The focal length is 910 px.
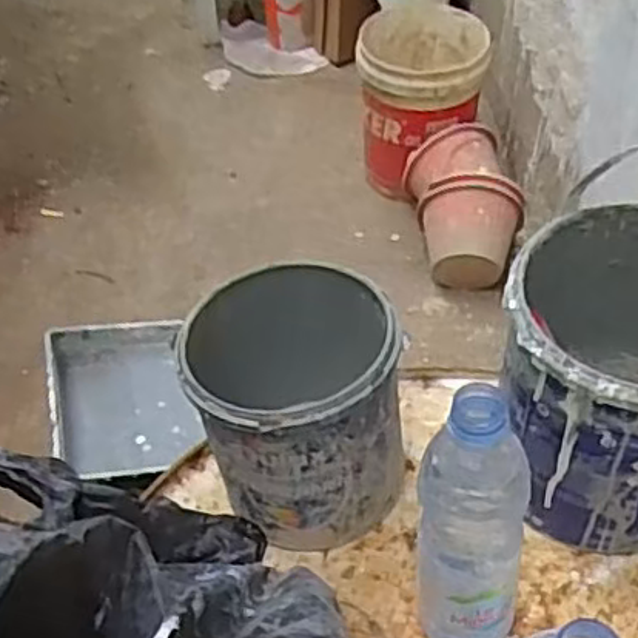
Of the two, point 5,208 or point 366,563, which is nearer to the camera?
point 366,563

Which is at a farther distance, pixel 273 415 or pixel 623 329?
pixel 623 329

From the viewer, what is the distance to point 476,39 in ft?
8.546

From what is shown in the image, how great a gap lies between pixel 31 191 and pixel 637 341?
7.640 feet

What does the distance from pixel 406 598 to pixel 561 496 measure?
0.138 metres

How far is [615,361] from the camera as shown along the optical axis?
0.789 meters

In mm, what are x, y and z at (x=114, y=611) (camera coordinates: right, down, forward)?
(-116, 166, 501)

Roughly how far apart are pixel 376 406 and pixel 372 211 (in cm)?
204.0

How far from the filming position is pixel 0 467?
0.692 m

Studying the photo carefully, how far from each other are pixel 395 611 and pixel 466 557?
15.2 centimetres

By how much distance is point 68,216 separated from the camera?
2.667m

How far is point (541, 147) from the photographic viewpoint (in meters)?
2.335

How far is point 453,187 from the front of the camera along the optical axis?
227.4 centimetres

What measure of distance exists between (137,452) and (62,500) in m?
0.674

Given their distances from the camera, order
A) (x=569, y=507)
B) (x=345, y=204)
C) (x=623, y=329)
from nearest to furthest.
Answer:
1. (x=569, y=507)
2. (x=623, y=329)
3. (x=345, y=204)

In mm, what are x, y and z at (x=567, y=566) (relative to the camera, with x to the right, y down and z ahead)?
(191, 190, 678)

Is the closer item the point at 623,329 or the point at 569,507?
the point at 569,507

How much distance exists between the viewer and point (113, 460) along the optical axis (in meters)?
1.332

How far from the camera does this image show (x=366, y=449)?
64.2cm

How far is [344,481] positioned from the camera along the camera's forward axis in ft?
2.135

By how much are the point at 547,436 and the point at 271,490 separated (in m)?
0.200

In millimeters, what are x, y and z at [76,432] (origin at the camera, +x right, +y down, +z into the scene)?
(-372, 176, 1394)

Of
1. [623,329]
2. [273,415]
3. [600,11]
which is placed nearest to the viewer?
[273,415]
